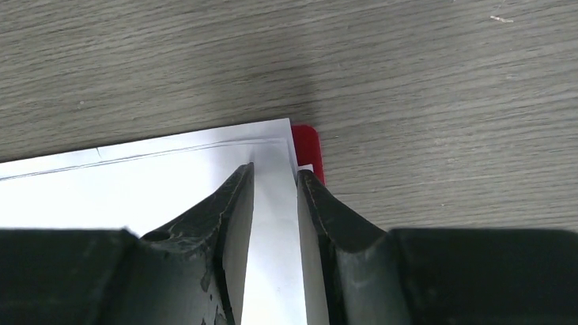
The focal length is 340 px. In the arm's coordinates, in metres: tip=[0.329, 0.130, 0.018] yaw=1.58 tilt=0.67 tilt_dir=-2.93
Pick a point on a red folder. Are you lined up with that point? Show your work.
Red folder: pixel (308, 143)
Going straight down, the gripper lands at: (276, 169)
Error right in the picture ≈ 0.014 m
Error up in the picture ≈ 0.013 m
Picture right, in the arm's axes = (cos(yaw), sin(yaw)) = (cos(1.58), sin(1.58)) = (-0.009, 1.000)
Picture up, in the arm's axes = (-sin(yaw), cos(yaw)) = (-1.000, -0.009)
Move = error right × picture right + error up × picture up = 0.014 × (-0.009, 1.000) + 0.013 × (-1.000, -0.009) = (-0.013, 0.014) m
Goal = tip + move = (0.329, 0.130) + (-0.013, 0.014) = (0.316, 0.144) m
Length of the move = √((-0.013)² + 0.014²) = 0.019 m
Lined up (within 0.02 m)? 0.019 < 0.02, so yes
